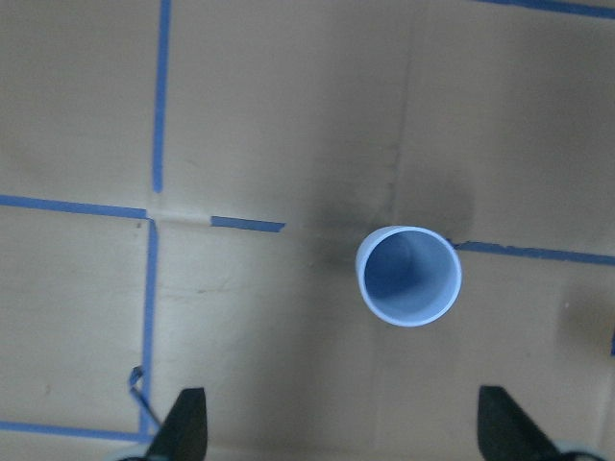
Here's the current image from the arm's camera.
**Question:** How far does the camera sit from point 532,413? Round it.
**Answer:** 47 cm

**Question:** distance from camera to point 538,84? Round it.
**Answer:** 43 cm

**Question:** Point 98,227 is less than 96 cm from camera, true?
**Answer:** yes

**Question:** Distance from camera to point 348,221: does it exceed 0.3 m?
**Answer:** yes

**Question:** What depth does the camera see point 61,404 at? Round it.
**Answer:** 46 cm

